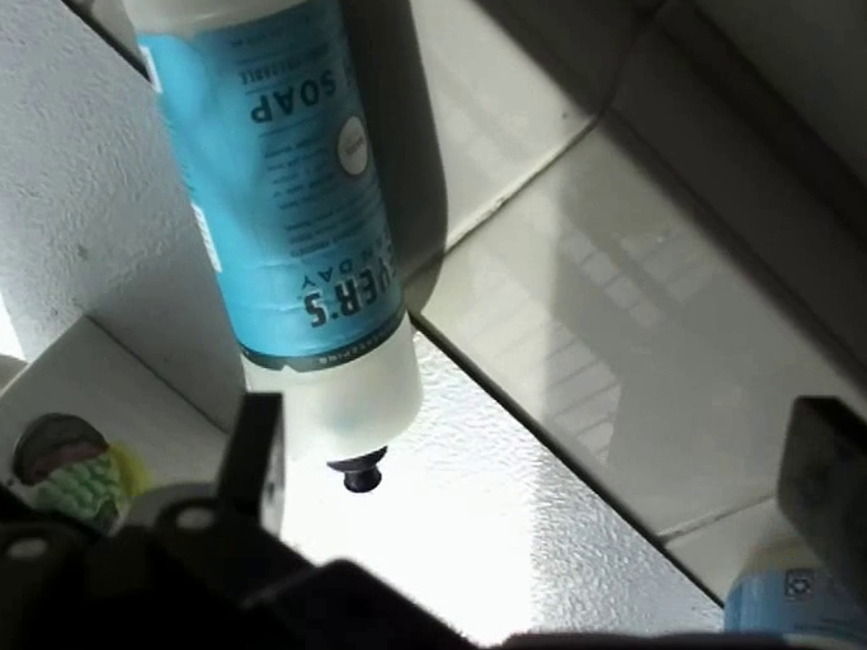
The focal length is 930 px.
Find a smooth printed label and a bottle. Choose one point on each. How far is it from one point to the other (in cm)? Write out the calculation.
Smooth printed label: pixel (253, 80), depth ≈ 25.9 cm
Bottle: pixel (230, 4), depth ≈ 25.0 cm
Offset across the image ≈ 1.9 cm
Depth offset = 25.9 − 25.0 = 0.9 cm
Distance = √(offset across the image² + depth offset²) = √(1.9² + 0.9²) = 2.1 cm
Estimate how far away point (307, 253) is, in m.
0.288
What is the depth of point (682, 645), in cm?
9.6
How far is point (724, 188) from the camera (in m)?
0.314
